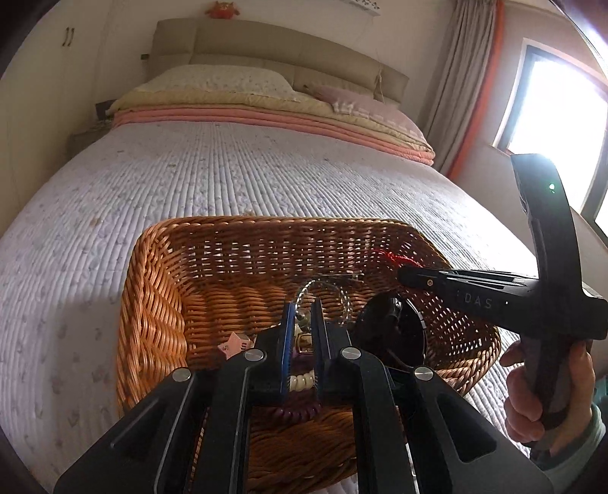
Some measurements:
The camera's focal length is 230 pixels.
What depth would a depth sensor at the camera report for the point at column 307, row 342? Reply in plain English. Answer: Maybe 5.9 inches.
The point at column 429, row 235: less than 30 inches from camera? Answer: Yes
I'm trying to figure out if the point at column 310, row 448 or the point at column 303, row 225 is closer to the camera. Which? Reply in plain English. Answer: The point at column 310, row 448, it seems.
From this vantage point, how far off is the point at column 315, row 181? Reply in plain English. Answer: Roughly 18.7 inches.
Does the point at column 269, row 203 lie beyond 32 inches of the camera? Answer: No
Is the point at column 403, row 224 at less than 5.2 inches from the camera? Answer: No
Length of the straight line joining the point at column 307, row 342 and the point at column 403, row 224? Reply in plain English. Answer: Looks like 7.2 inches.
